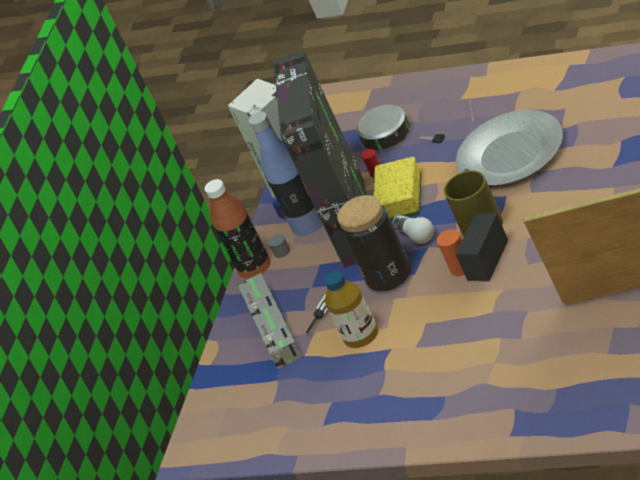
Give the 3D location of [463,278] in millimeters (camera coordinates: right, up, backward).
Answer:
(222, -60, -4379)

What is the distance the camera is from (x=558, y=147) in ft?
14.801

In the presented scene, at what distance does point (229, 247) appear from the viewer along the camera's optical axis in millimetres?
4532

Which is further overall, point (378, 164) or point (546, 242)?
point (378, 164)

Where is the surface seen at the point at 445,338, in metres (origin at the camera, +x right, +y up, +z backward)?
(0.191, -0.150, -4.289)

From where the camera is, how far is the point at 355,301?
4.297 meters

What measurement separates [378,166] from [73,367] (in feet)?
2.000

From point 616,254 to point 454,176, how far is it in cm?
37.3

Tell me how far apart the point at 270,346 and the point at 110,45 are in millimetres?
799

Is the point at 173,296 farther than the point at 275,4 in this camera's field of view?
No

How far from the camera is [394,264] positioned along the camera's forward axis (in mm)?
4391

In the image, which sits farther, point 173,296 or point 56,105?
point 173,296

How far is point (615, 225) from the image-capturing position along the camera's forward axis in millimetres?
4110

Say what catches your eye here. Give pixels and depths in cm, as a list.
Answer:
- cylinder (450, 249): 435.1 cm
- box (316, 145): 434.9 cm

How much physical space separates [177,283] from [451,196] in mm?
792

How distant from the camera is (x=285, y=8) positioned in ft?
20.981

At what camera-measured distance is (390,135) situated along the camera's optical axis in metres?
4.674

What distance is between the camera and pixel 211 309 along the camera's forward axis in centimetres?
517.3
